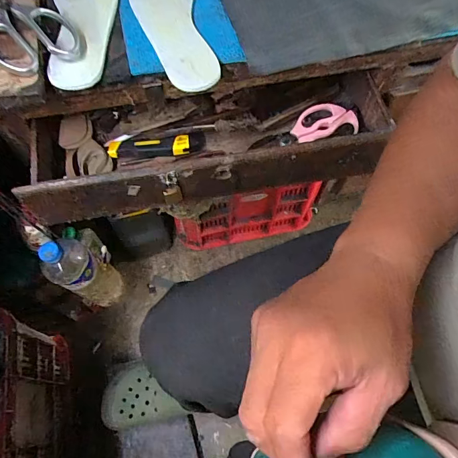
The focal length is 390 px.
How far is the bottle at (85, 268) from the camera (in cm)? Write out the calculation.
Edge pixels: (38, 247), (122, 294)
Real span across the line of sight: about 16.8 cm
Span in the image = sqrt((122 - 38)^2 + (294 - 247)^2) = 96 px
Distance = focal length * real span / span in the image = 390 * 16.8 / 96 = 68.2 cm
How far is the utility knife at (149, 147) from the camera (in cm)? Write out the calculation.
Edge pixels: (107, 153), (205, 141)
Real span across the line of sight: about 15.5 cm
Span in the image = sqrt((205 - 107)^2 + (153 - 141)^2) = 99 px
Distance = focal length * real span / span in the image = 390 * 15.5 / 99 = 61.1 cm
